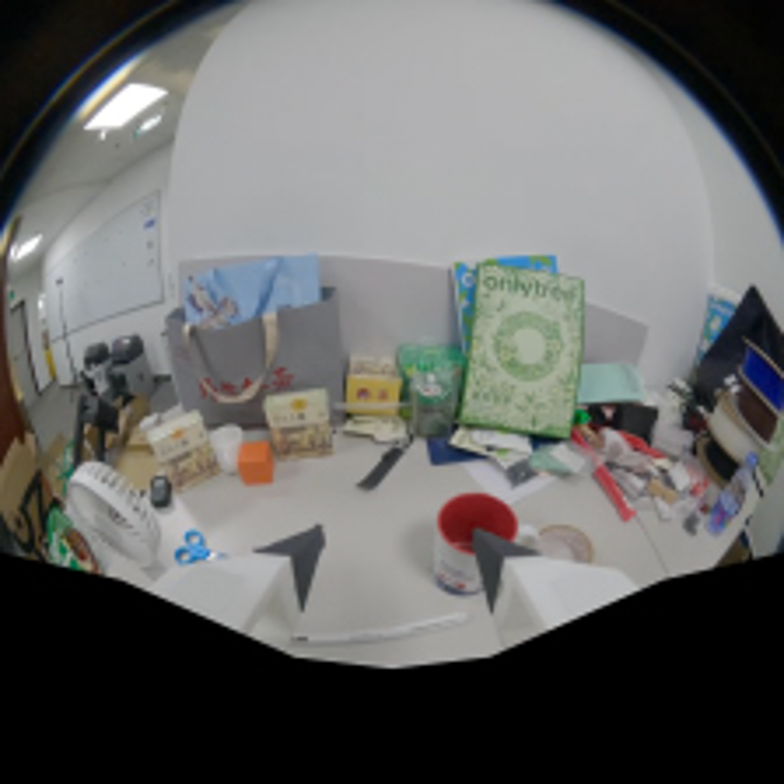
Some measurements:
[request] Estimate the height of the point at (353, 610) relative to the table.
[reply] 0.0 inches
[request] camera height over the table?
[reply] 13.3 inches
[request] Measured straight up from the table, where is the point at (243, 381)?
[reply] 5.0 inches
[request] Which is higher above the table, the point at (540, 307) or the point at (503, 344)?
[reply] the point at (540, 307)
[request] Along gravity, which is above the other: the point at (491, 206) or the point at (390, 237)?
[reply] the point at (491, 206)
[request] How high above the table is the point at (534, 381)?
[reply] 4.6 inches
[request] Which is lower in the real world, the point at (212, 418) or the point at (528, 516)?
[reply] the point at (528, 516)
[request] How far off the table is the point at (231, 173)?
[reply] 20.3 inches
